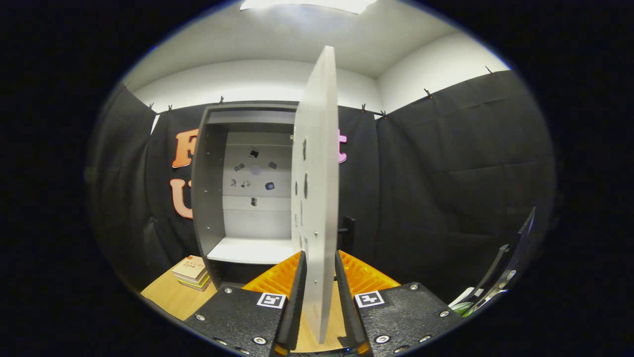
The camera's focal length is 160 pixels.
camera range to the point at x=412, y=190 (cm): 95.2
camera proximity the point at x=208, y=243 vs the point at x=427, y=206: point at x=208, y=243
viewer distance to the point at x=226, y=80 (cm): 114.1
